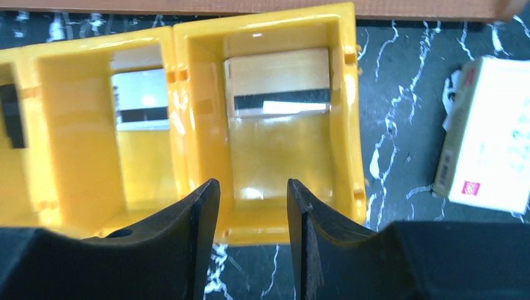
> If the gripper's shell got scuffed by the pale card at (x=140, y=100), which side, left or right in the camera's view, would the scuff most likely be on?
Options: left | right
left
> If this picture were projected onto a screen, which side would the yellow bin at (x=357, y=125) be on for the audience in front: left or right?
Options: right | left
right
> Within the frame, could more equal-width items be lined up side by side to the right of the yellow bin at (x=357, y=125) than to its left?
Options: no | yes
no
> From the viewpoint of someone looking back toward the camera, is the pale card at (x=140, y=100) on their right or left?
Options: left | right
right
